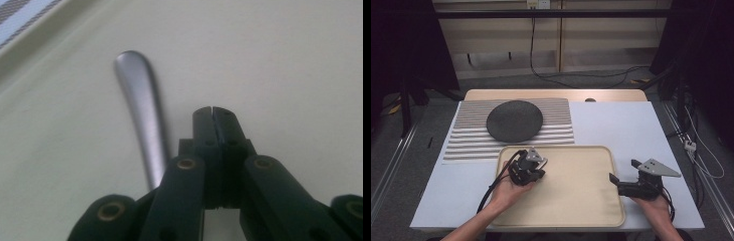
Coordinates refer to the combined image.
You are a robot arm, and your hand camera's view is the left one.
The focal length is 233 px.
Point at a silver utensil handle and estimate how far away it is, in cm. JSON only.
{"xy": [141, 110], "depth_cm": 11.8}
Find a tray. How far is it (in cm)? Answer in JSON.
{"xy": [309, 64], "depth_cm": 13.5}
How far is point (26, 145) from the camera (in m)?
0.109
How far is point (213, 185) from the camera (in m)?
0.074
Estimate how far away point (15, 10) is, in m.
0.138
